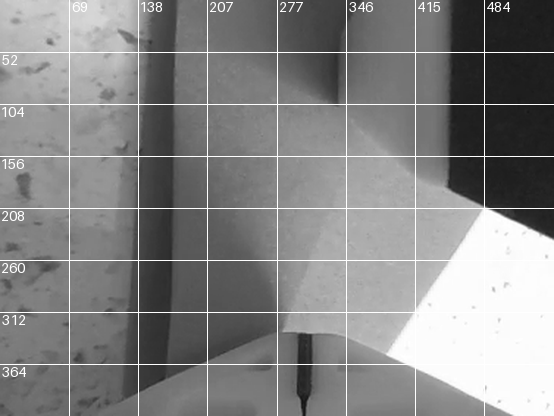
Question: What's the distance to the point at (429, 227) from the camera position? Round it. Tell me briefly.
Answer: Depth: 13cm.

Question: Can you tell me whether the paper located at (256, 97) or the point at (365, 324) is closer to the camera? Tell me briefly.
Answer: I'd say the paper located at (256, 97).

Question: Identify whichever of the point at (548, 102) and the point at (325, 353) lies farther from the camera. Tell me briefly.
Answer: Farther: the point at (325, 353)

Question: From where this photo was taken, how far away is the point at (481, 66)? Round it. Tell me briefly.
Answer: It's about 7cm away.

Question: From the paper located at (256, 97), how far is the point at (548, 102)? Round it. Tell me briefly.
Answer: approx 5cm

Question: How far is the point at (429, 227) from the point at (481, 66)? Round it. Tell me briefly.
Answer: Looks like 7cm.

